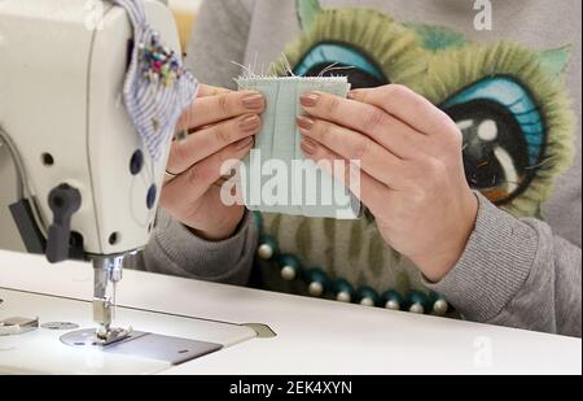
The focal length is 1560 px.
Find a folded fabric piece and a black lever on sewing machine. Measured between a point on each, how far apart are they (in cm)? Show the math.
Folded fabric piece: pixel (286, 157), depth ≈ 110.3 cm
Black lever on sewing machine: pixel (61, 221), depth ≈ 96.3 cm
Difference across the image ≈ 14.5 cm
Depth difference = 110.3 − 96.3 = 14.0 cm
Straight-line distance = √(difference across the image² + depth difference²) = √(14.5² + 14.0²) = 20.2 cm
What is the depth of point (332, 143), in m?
1.066
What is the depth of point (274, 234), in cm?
129.5
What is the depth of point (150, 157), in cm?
99.3
